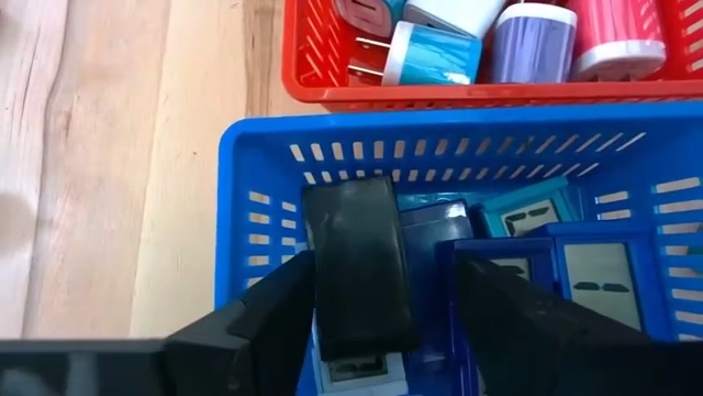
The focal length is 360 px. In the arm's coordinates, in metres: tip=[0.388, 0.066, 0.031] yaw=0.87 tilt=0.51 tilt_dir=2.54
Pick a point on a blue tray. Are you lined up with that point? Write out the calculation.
Blue tray: at (250, 165)
Spot straight below the gripper: (386, 263)
Gap right in the image ≈ -0.041 m
Gap up in the image ≈ 0.030 m
Image right, in the arm's axes = (cos(yaw), sin(yaw)) = (cos(0.87), sin(0.87)) = (0.645, 0.764)
Image up, in the arm's axes = (-sin(yaw), cos(yaw)) = (-0.764, 0.645)
Move = gap right × image right + gap up × image up = -0.041 × (0.645, 0.764) + 0.030 × (-0.764, 0.645) = (-0.049, -0.012) m
Goal = tip + move = (0.388, 0.066) + (-0.049, -0.012) = (0.339, 0.054) m
Length of the move = √((-0.049)² + (-0.012)²) = 0.050 m
Lined up (within 0.02 m)? 0.050 ≥ 0.02, so no
